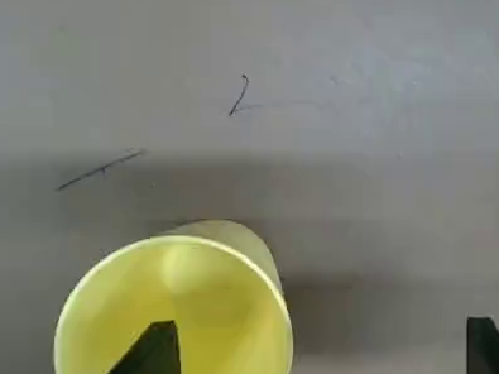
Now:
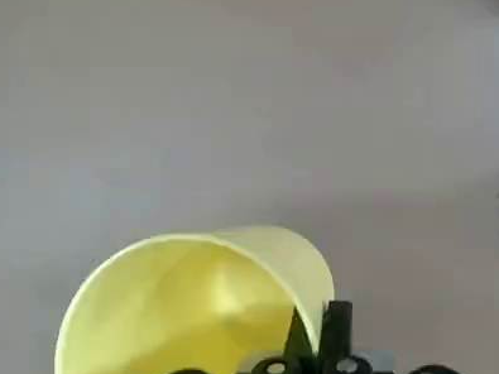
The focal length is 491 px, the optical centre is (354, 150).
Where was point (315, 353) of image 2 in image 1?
on the gripper
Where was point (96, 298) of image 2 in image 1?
moved
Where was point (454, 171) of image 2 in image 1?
out of view
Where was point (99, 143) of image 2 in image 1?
out of view
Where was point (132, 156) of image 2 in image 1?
out of view
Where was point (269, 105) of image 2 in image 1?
out of view
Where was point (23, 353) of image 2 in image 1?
out of view
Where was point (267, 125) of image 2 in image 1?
out of view
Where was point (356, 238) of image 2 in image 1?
out of view
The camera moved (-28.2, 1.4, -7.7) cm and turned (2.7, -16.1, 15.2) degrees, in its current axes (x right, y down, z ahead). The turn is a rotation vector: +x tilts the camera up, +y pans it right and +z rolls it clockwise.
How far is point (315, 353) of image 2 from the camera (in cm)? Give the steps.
In image 1: it moves with the camera, so can't triangulate
Depth ~ 12.0 cm
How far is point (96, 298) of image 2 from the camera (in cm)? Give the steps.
In image 1: it moved, so can't triangulate
Depth ~ 14.8 cm
